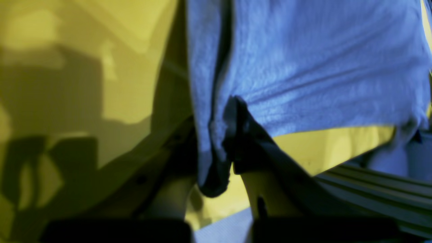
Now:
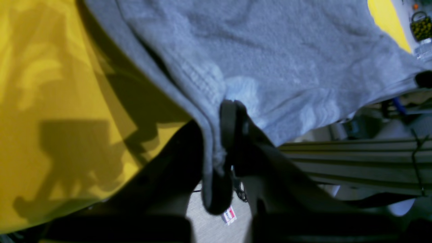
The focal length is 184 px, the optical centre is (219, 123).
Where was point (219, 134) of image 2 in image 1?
moved
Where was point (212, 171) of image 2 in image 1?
moved
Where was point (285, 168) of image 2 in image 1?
on the gripper
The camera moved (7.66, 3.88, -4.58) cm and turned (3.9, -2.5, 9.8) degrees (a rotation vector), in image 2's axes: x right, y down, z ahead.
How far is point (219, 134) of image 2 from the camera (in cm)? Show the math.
Match in image 1: it moved, so can't triangulate
Depth by eye ≈ 9.8 cm
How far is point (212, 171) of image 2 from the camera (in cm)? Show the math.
Match in image 1: it moved, so can't triangulate
Depth by eye ≈ 9.8 cm
